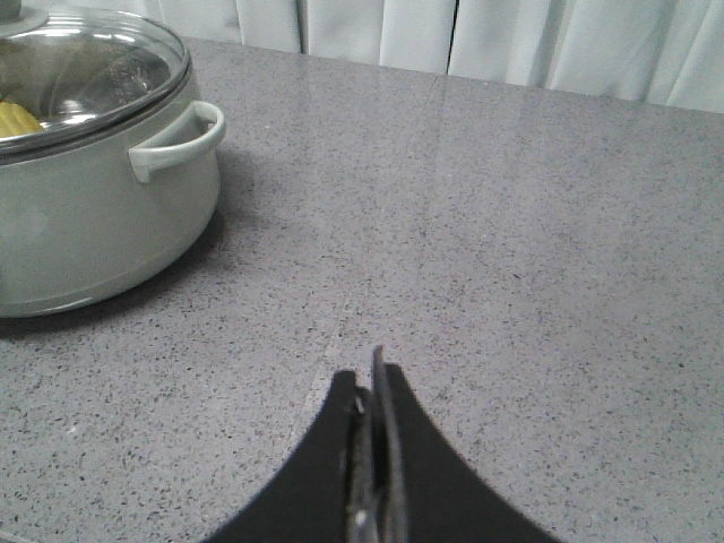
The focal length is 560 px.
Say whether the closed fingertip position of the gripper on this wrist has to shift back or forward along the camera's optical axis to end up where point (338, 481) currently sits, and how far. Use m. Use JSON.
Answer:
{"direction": "back", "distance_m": 0.043}

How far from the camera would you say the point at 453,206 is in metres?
0.51

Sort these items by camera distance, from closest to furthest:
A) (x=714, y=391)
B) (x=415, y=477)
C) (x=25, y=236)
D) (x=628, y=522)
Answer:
(x=415, y=477)
(x=628, y=522)
(x=25, y=236)
(x=714, y=391)

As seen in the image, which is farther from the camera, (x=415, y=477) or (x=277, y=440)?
(x=277, y=440)

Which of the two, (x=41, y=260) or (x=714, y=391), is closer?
(x=41, y=260)

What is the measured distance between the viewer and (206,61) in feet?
2.40

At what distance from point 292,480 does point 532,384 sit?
323 millimetres

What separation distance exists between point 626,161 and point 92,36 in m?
0.52

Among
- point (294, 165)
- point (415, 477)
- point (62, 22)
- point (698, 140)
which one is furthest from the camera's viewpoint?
point (698, 140)

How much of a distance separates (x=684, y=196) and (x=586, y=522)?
1.189 feet

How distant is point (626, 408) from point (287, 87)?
0.51 metres

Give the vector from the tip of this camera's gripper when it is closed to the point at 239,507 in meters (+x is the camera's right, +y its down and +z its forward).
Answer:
(-0.067, 0.102, 0.185)

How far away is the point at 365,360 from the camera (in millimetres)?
378

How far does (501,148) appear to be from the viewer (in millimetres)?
593

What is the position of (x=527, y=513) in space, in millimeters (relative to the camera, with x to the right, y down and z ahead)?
(92, 138, 305)

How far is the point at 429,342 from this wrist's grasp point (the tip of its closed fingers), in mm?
280

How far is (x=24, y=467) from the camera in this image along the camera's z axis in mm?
314

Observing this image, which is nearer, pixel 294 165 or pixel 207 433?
pixel 207 433

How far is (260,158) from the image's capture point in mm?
561

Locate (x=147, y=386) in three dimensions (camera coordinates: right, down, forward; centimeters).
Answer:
(-13.4, 8.2, 35.7)

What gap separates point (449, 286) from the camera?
43.3 centimetres

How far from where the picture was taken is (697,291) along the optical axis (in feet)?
1.44

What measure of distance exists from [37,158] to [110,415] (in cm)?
15.5

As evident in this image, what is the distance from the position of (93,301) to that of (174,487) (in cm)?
14.5

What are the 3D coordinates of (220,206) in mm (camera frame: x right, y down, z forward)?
(-125, -47, 501)

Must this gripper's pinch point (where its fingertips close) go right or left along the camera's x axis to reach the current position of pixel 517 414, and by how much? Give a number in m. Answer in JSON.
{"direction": "right", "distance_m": 0.096}

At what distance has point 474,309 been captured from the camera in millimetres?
416
